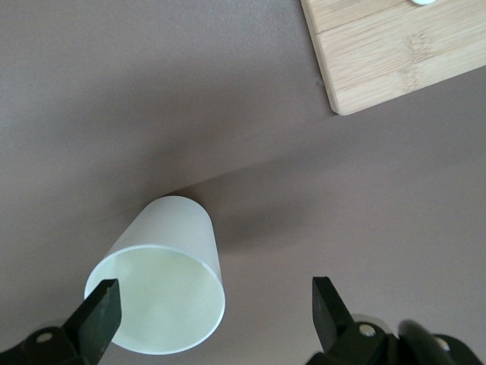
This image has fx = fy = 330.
Operator: Determine the left-right offset of the white cup from the fingertips.
Robot: Left 44 mm.
Operator: By how much should the gripper move forward to bring its tips level with the white cup?
Robot: About 79 mm.
Operator: what's the in-plane offset to the wooden cutting board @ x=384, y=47 from the tool tip's line
Robot: Right 102 mm, then up 126 mm.
